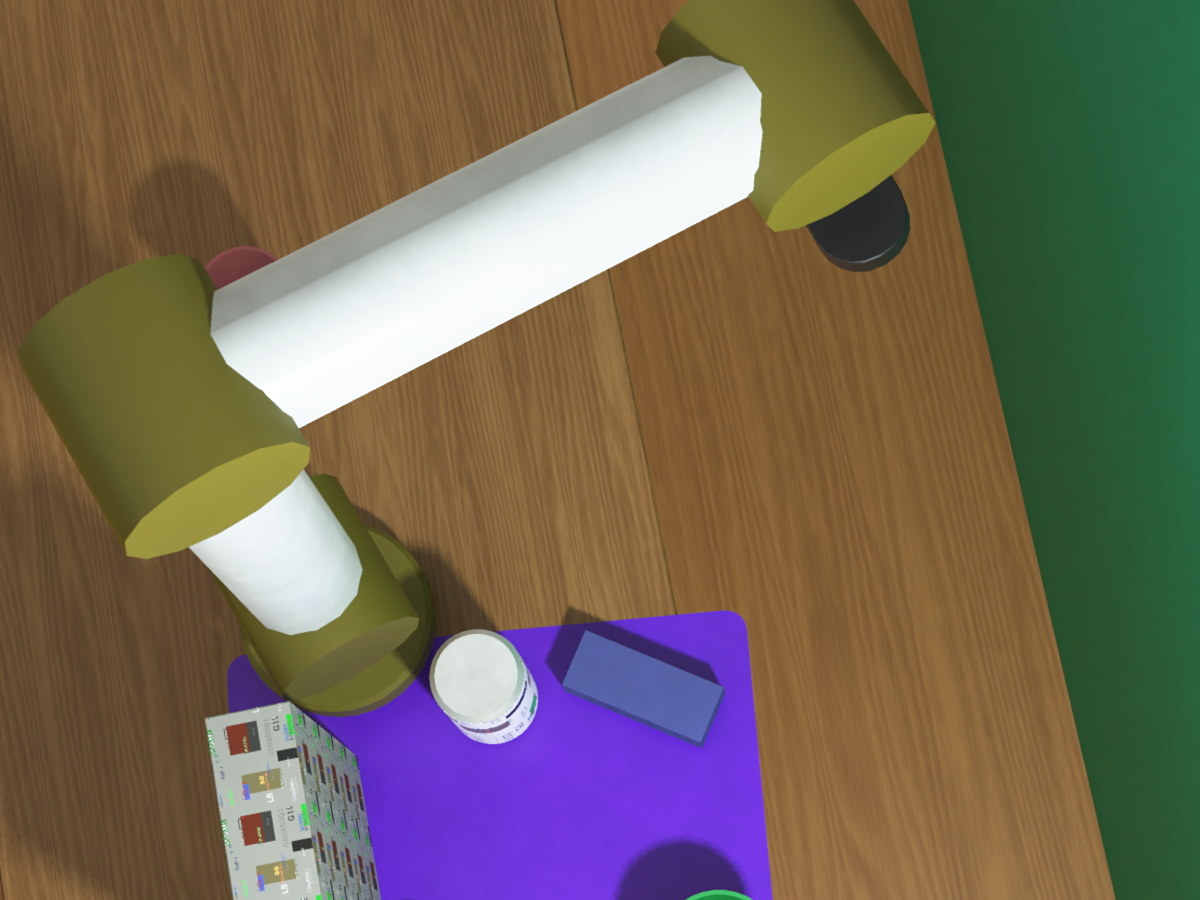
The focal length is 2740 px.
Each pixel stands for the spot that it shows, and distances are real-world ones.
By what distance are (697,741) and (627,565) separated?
0.491ft

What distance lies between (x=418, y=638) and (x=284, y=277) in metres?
0.629

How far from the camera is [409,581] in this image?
201.1cm

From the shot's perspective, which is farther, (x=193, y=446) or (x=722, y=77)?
(x=722, y=77)

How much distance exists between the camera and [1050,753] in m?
2.679

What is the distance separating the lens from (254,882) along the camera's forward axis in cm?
171.4

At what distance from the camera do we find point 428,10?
7.058ft

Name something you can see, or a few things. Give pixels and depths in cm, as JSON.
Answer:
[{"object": "block", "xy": [643, 689], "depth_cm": 198.0}]

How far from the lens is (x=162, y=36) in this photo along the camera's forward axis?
216.1cm

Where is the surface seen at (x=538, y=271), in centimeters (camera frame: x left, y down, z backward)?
(3.2, -9.4, -144.2)

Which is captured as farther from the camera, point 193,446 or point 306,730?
point 306,730

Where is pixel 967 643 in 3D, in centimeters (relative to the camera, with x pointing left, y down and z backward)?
(-36.3, 19.1, -270.9)

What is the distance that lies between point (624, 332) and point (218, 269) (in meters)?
0.839

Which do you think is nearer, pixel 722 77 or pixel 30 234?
pixel 722 77

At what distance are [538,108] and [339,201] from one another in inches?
6.69

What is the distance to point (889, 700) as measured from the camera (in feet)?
8.860

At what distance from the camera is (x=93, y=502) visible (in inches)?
81.77

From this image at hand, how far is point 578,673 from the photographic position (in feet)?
6.515
